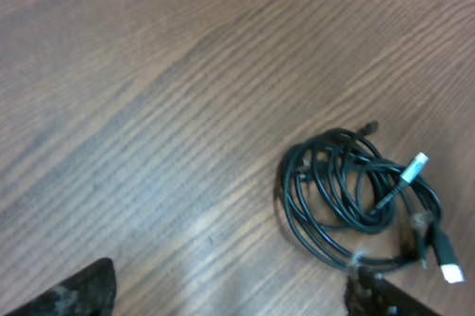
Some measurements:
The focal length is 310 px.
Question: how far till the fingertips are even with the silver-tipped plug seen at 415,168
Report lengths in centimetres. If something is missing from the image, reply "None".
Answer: 16.4

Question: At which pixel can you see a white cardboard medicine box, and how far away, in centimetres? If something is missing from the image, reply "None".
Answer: None

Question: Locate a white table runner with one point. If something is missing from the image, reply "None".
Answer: None

